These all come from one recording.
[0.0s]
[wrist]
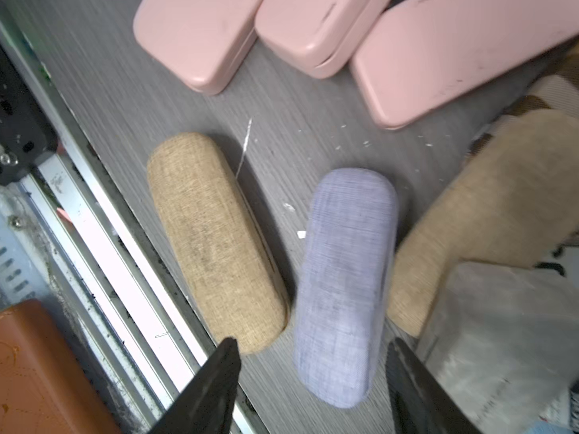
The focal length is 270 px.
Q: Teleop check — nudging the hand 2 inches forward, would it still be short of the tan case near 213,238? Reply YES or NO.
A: YES.
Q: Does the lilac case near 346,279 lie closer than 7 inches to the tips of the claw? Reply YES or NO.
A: YES.
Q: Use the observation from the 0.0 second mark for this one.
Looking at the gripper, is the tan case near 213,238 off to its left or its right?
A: Left.
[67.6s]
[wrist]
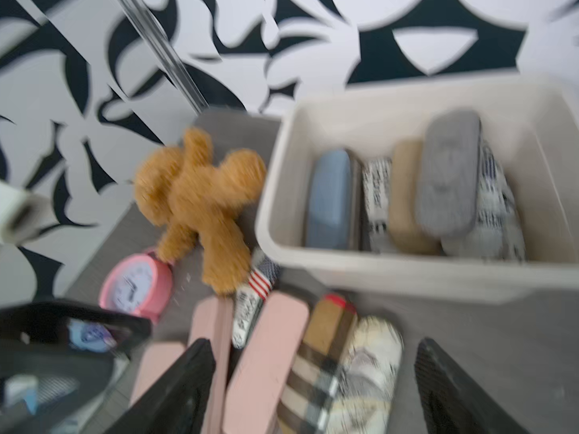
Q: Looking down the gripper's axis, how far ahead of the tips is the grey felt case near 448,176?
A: Approximately 8.2 inches.
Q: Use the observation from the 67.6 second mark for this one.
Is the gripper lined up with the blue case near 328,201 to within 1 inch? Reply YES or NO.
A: NO.
